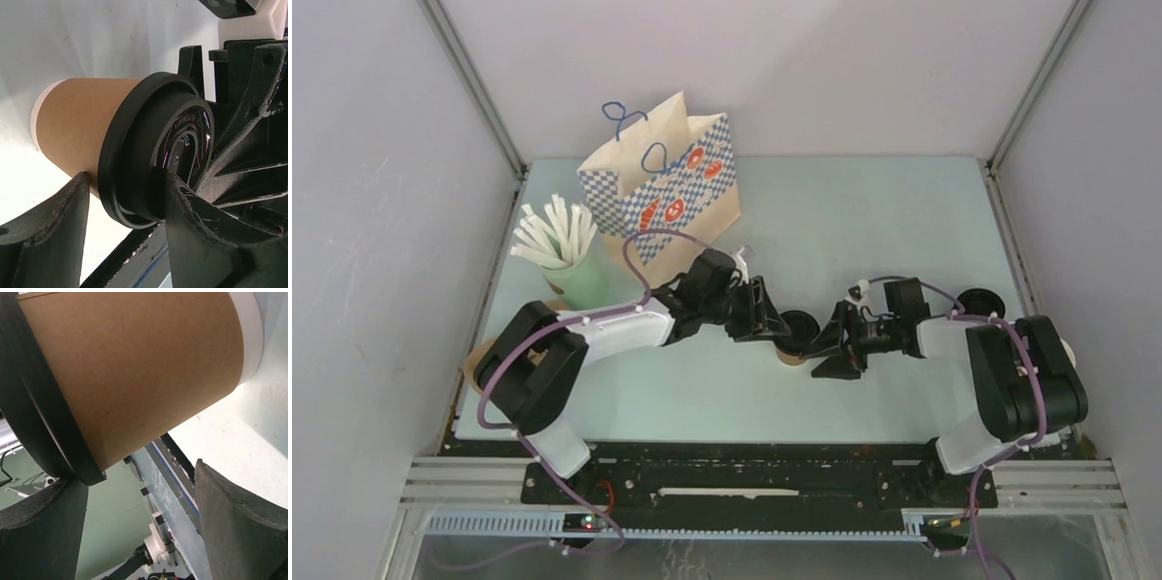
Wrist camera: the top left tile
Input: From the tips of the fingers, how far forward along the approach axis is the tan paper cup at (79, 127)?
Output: 15 millimetres
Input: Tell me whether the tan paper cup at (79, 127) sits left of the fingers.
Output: yep
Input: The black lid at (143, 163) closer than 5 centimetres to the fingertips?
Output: yep
